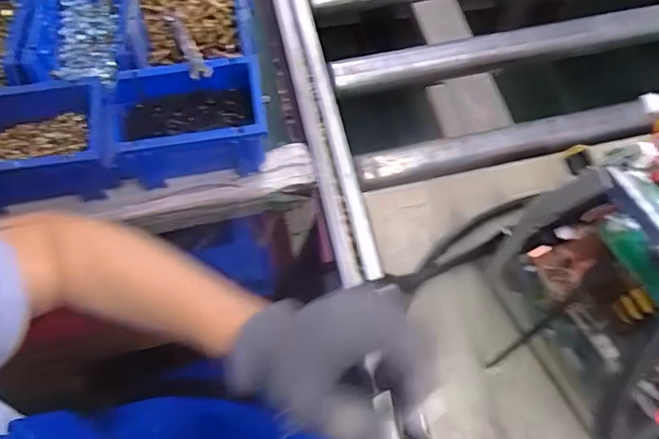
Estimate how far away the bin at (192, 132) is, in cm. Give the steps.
Opposite edges: (111, 122), (266, 122)
Physical span ≈ 15.8 cm
Span in the image = 266 - 111 = 155 px
Focal length ≈ 520 px
Depth = focal length × physical span / span in the image = 520 × 15.8 / 155 = 53.0 cm
